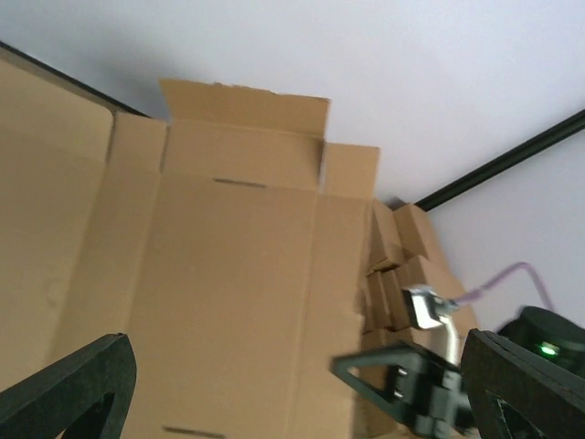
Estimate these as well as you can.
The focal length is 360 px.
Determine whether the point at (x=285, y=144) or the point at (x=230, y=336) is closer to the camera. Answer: point at (x=230, y=336)
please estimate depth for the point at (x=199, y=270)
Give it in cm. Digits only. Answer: 36.6
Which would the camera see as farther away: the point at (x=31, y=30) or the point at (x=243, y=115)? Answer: point at (x=31, y=30)
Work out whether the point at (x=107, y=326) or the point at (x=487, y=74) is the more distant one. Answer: point at (x=487, y=74)
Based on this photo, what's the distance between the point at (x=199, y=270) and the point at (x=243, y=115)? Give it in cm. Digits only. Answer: 17.2
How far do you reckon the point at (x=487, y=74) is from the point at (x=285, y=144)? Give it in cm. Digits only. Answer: 49.9
